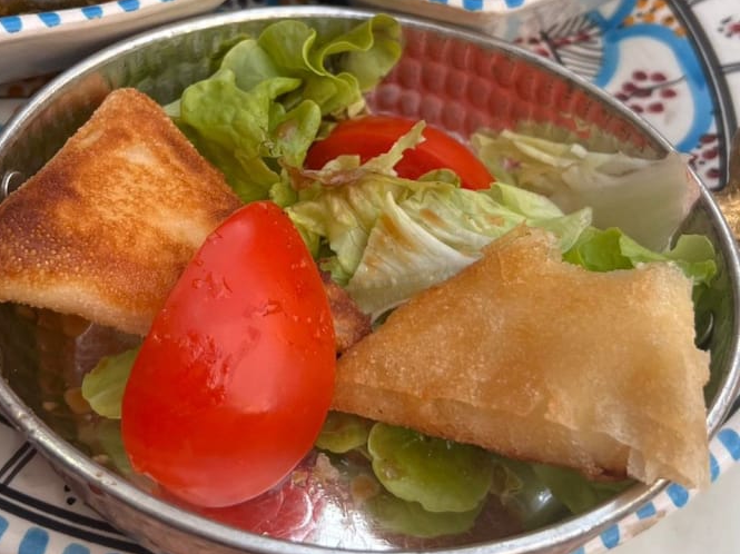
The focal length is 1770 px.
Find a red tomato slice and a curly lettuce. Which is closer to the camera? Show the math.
Red tomato slice: pixel (233, 365), depth ~ 34.1 cm
Curly lettuce: pixel (282, 98), depth ~ 42.9 cm
Depths: 34.1 < 42.9
Answer: red tomato slice
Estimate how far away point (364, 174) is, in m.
0.405
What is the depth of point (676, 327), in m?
0.352
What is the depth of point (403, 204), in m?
0.401
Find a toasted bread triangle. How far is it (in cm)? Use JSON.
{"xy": [544, 365], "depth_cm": 35.3}
